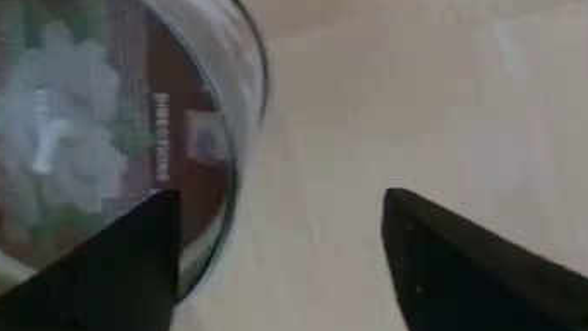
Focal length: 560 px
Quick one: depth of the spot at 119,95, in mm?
about 103 millimetres
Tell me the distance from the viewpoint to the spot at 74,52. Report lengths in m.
about 0.099 metres
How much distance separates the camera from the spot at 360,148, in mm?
about 188 millimetres
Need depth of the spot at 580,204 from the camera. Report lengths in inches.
about 7.6 inches
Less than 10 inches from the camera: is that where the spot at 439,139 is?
yes
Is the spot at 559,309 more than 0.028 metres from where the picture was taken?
yes
